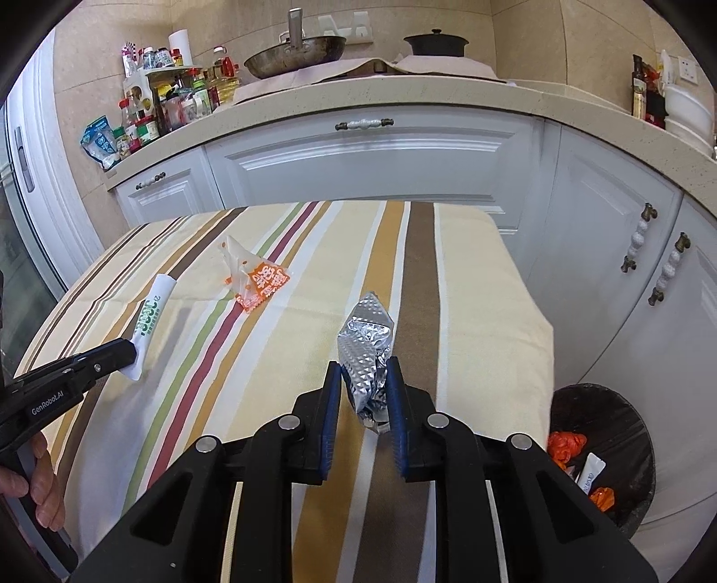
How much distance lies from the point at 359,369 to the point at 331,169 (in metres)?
0.554

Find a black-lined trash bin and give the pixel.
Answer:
[600,453]

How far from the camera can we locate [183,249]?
13.02 inches

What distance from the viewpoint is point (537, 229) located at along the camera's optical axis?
1.924 ft

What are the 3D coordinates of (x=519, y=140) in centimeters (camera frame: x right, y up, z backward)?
(35.7, 36.6, -47.2)

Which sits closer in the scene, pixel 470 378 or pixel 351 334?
pixel 351 334

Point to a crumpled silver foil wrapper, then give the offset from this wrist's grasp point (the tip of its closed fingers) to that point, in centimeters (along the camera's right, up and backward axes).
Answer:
(365, 345), offset (0.0, 1.6, 0.4)

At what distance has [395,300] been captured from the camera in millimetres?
209

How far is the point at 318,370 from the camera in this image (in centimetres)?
17.1

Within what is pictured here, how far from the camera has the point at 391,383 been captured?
101 millimetres

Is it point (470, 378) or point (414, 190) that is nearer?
point (470, 378)

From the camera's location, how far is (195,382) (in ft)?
0.554

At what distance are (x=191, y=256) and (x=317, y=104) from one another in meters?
0.388

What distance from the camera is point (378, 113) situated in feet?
1.532

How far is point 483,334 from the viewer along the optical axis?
177 millimetres

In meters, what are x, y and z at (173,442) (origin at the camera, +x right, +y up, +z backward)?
(-0.126, -0.094, -0.134)

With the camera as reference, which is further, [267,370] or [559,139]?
[559,139]

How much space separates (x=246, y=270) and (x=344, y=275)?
87 mm

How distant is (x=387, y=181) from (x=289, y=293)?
0.449 metres
